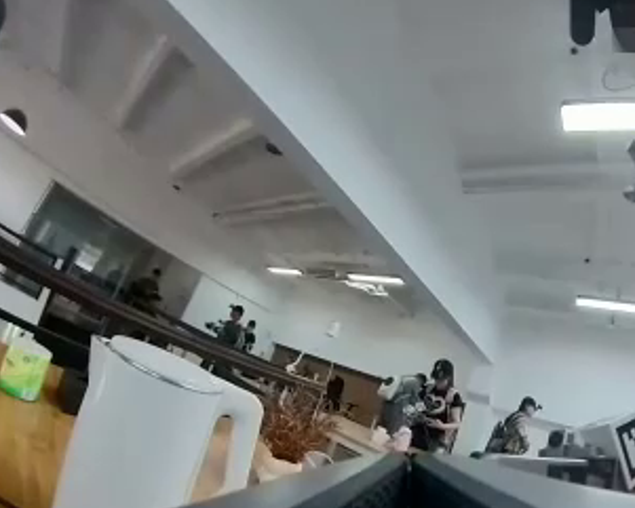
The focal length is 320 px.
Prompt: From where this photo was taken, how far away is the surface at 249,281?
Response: 7.57 m

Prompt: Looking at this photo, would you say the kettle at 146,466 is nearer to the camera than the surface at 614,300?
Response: Yes

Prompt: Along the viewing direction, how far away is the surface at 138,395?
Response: 0.27 m

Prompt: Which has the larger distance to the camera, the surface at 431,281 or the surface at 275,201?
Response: The surface at 275,201

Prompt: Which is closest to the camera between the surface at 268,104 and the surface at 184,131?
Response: The surface at 268,104

